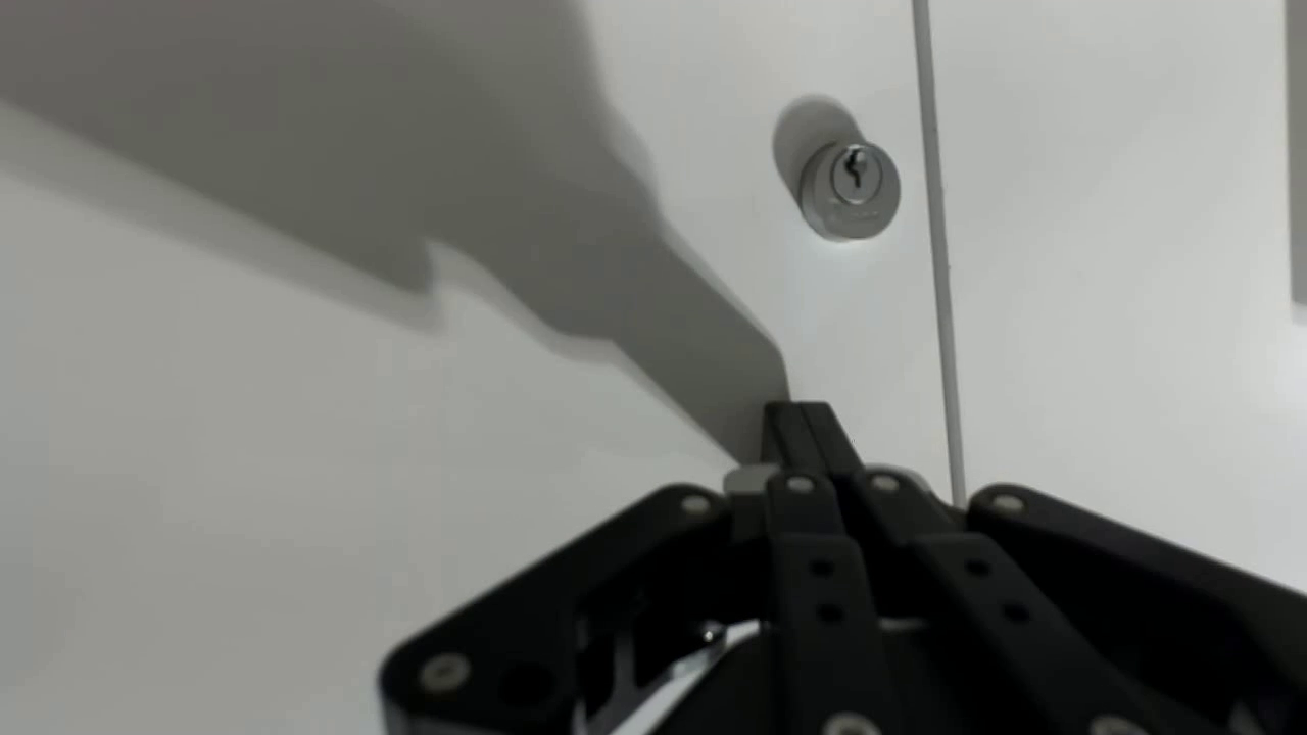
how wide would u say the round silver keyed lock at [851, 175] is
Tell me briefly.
Around 2.3 centimeters across.
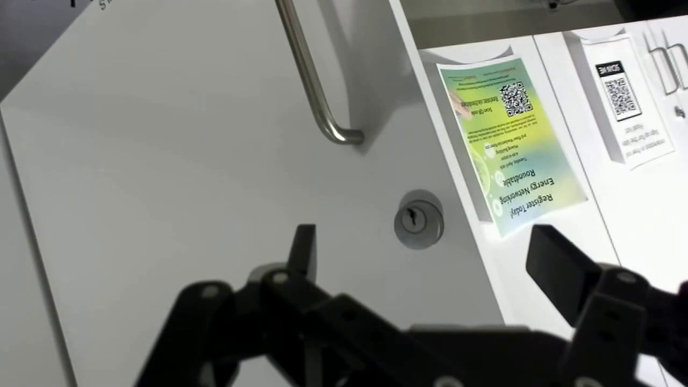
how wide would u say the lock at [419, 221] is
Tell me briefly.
Around 2.2 centimeters across.
